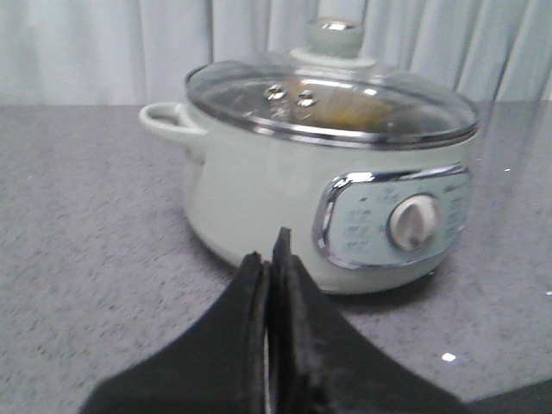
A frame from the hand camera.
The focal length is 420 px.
Operator: Can you tell how far the lidded pot at (332,185) is from the camera? No need to be exact.
Robot: around 0.26 meters
Operator: Which sits closer to the camera, point (246,274) or point (39,179), in this frame?
Robot: point (246,274)
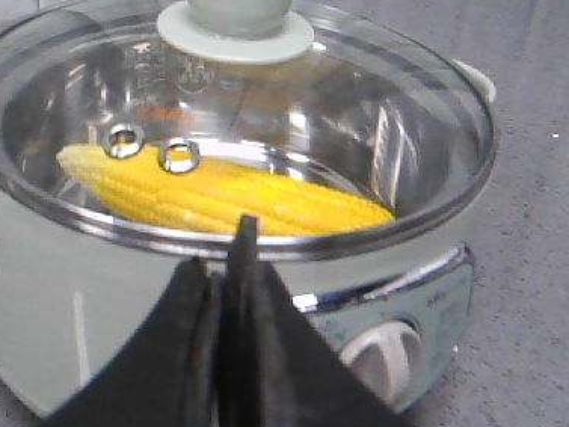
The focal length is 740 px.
Operator: Can you tell how far the yellow corn at (219,198) is from the camera? No need to be exact.
Robot: around 0.34 meters
Operator: Which sits closer to the camera, the pot at (53,299) or point (234,376), in this frame?
Robot: point (234,376)
